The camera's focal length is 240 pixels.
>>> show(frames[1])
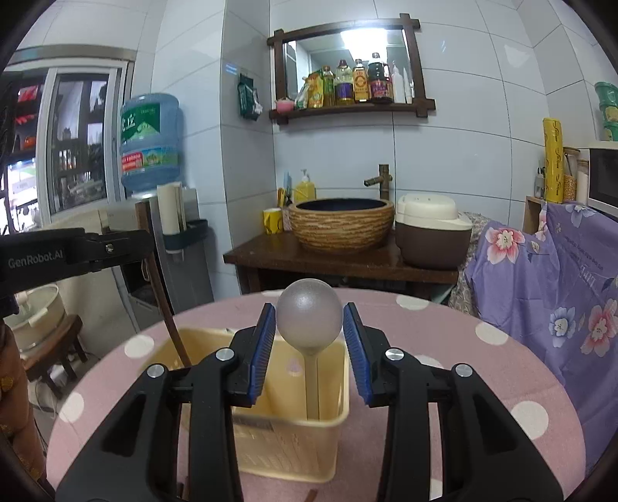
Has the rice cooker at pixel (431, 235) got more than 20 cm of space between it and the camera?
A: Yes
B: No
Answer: A
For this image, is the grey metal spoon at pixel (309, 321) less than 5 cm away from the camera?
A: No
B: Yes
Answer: A
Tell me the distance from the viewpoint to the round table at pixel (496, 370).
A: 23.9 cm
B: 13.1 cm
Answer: A
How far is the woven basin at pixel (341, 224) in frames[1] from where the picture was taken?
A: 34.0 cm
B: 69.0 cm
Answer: B
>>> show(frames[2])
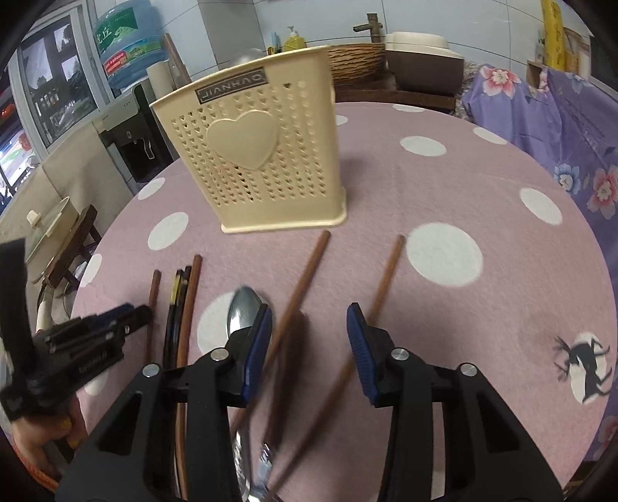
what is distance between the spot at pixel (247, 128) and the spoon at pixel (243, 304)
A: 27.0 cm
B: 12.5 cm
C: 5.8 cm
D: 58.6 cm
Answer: B
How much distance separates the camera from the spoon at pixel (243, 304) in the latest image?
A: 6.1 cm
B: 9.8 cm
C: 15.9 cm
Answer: C
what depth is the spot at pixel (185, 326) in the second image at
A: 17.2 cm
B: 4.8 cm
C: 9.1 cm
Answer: A
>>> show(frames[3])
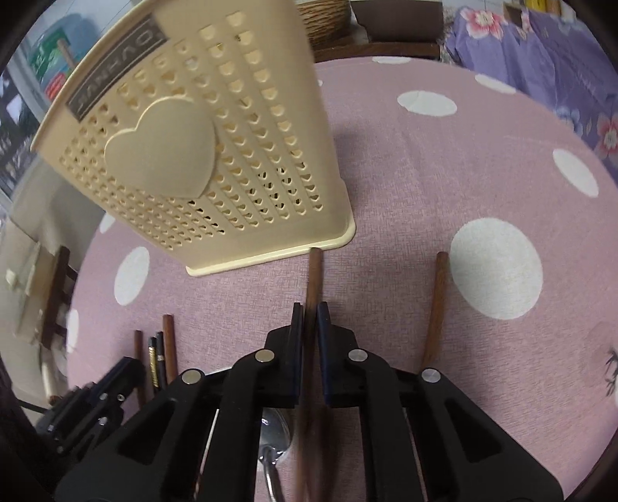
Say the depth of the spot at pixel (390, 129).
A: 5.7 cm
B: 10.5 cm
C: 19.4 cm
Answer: C
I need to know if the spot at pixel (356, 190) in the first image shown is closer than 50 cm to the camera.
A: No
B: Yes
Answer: A
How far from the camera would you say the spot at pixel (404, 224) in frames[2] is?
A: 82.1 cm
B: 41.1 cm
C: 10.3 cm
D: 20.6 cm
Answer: D
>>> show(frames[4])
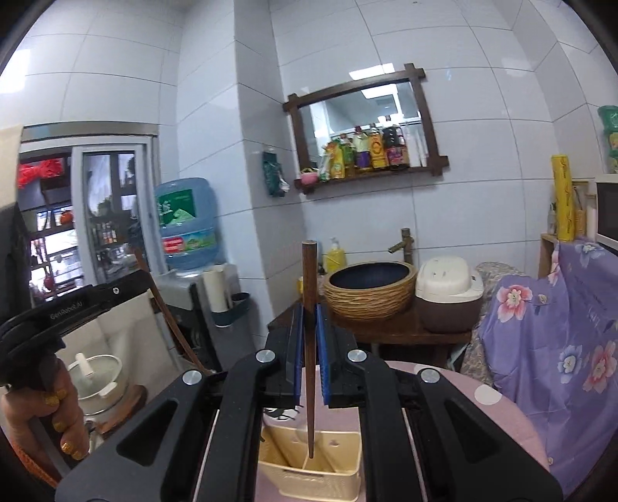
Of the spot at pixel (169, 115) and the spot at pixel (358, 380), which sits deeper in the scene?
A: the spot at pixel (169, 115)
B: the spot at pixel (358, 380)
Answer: A
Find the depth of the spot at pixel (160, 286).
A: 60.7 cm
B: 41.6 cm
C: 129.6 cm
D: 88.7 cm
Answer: D
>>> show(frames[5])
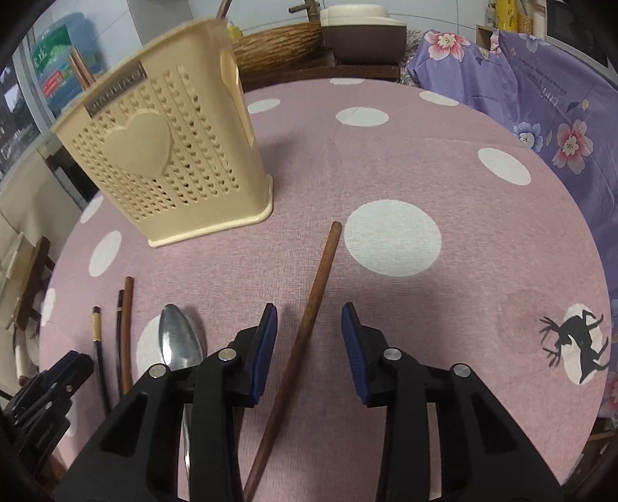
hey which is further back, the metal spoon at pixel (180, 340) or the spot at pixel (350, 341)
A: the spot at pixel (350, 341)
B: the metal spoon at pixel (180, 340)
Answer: B
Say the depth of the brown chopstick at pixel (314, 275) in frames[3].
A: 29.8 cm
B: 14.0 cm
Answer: B
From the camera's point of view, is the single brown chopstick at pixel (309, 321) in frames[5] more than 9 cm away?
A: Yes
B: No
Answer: A
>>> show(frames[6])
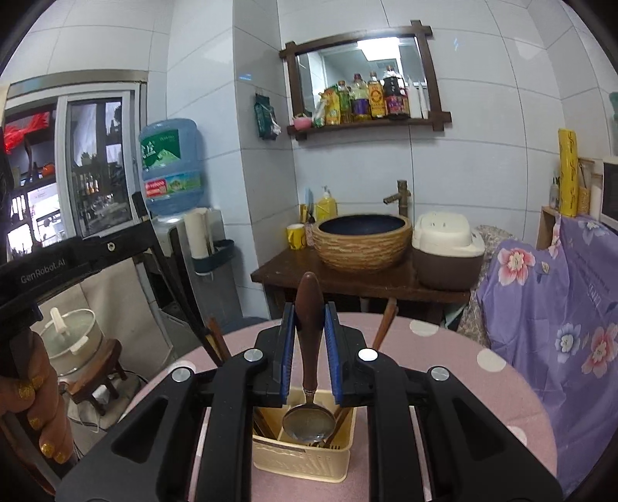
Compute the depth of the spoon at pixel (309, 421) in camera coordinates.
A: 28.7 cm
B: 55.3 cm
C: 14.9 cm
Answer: C
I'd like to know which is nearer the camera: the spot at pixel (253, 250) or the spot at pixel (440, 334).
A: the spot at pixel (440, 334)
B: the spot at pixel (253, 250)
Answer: A
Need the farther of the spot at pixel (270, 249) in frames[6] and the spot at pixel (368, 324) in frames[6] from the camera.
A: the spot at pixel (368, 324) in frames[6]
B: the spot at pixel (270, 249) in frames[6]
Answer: B
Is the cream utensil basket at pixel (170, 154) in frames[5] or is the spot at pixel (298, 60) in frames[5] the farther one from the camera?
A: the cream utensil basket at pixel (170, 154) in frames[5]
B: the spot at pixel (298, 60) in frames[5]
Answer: B
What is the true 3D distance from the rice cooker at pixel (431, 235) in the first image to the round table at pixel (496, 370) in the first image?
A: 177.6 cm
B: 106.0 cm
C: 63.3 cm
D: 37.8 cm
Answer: D
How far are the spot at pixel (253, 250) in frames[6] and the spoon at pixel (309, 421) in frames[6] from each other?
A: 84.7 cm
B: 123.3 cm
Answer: A
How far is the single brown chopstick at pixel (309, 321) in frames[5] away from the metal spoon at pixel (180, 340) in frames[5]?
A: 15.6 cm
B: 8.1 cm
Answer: B
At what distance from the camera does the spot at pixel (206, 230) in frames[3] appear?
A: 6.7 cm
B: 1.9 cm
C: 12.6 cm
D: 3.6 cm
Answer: C
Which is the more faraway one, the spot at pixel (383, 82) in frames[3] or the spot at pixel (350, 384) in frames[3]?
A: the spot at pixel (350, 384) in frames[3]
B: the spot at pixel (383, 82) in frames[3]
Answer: B
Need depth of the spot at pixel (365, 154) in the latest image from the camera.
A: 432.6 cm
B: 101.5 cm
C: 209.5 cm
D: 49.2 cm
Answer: B
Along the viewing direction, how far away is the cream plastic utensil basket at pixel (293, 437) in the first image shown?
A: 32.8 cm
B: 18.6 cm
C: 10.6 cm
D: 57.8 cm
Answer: C
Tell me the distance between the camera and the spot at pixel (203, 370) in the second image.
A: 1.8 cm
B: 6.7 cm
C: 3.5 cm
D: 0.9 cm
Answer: B
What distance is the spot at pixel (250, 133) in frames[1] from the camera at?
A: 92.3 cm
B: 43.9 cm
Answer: A
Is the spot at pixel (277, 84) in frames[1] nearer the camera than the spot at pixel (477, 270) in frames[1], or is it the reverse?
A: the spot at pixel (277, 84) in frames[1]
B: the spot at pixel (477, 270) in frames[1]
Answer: B
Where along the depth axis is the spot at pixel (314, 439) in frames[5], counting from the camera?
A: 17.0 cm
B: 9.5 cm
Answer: B
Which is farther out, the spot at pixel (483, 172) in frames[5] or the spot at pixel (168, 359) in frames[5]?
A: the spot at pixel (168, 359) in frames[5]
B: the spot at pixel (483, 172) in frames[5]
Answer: B
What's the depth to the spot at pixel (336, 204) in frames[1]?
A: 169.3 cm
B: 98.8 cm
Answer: B
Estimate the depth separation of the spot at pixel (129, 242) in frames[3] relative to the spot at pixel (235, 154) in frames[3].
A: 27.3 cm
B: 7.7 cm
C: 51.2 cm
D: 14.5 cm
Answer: D
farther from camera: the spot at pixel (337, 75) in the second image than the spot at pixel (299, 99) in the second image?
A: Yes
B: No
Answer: A
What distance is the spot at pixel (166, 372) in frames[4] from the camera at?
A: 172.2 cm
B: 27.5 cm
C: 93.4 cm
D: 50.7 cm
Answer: C
